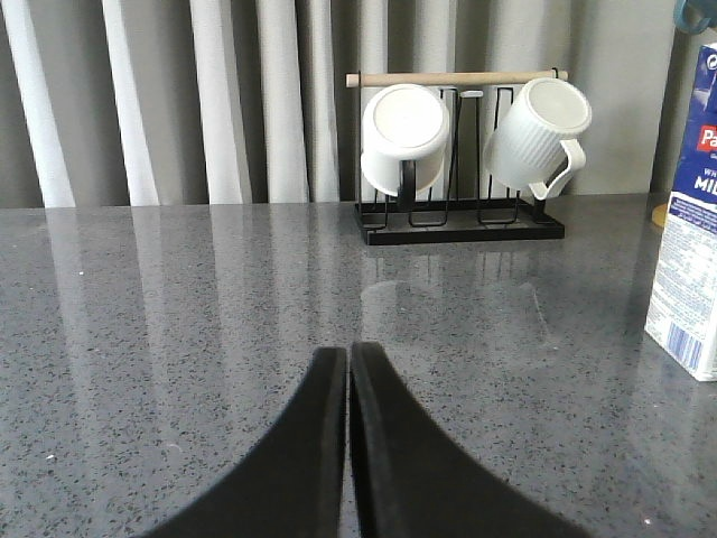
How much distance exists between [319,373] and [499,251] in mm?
507

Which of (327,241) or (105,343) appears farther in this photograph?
(327,241)

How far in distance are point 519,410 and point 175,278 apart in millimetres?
338

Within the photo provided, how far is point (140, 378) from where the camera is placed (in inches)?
14.32

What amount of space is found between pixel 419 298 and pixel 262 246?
0.702 feet

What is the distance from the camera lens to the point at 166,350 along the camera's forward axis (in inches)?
15.60

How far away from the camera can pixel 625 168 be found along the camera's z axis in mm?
800

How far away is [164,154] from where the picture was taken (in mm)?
754

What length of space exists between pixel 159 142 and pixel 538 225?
1.653 feet

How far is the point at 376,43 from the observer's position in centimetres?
70.9

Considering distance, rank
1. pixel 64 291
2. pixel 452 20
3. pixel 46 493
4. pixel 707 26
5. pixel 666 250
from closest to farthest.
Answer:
1. pixel 46 493
2. pixel 666 250
3. pixel 64 291
4. pixel 707 26
5. pixel 452 20

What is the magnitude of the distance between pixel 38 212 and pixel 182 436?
0.57m

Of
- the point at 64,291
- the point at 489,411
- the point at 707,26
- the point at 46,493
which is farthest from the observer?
the point at 707,26

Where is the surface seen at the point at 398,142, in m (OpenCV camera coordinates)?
(0.038, -0.098, 0.534)

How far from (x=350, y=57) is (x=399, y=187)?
25.5cm

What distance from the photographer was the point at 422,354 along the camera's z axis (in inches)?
15.21

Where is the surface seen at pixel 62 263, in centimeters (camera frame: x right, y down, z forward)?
(-30.1, 2.0, 56.3)

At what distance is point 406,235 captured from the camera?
0.61 metres

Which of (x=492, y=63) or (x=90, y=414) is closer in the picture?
(x=90, y=414)

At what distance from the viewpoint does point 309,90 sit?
742 millimetres

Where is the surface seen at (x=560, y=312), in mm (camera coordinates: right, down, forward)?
(164, 55, 449)

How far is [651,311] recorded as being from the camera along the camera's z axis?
40.3 centimetres
